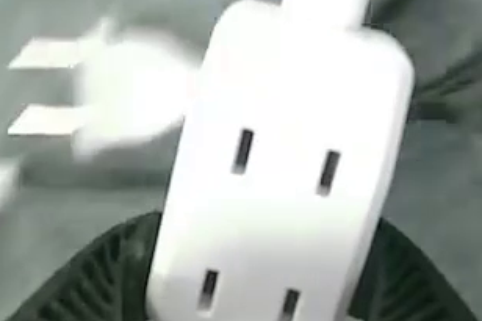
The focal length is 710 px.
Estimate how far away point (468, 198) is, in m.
0.144
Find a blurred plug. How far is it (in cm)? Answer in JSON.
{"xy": [107, 86], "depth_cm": 16.1}
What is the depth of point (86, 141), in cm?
16.2
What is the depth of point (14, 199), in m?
0.166
